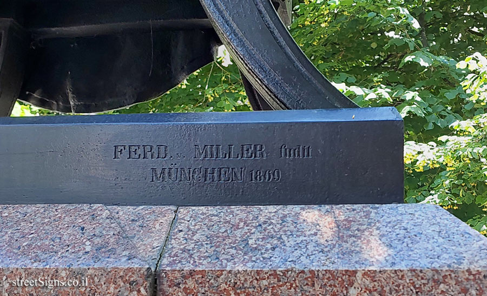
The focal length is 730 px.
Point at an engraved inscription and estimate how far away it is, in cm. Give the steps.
Location: (210, 155)
Endpoints: (113, 158), (311, 157)
Size in pixels = √((311 - 113)² + (158 - 157)²) = 198 px
Actual size ≈ 35.0 cm
Distance = focal length × actual size / size in pixels = 730 × 35.0 / 198 = 129.0 cm
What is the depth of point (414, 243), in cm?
110.4
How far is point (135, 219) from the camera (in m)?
1.21
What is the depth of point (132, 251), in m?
1.10
